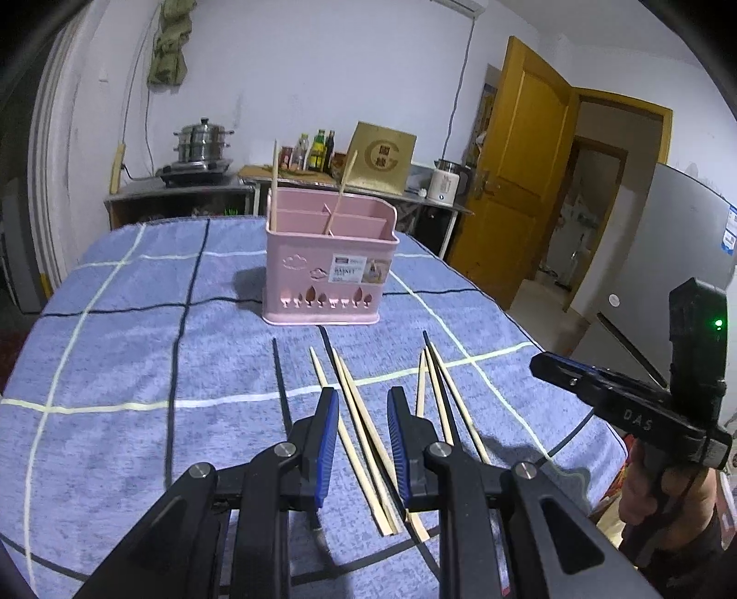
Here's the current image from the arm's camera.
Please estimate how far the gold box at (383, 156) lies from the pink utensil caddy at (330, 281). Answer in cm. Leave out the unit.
107.6

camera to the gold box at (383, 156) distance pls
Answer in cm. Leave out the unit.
112.0

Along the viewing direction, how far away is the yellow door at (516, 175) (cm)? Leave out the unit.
141.4

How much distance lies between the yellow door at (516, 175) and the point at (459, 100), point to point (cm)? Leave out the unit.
63.5

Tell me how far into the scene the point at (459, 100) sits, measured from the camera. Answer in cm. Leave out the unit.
136.7

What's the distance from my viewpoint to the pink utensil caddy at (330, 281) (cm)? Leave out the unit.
31.1

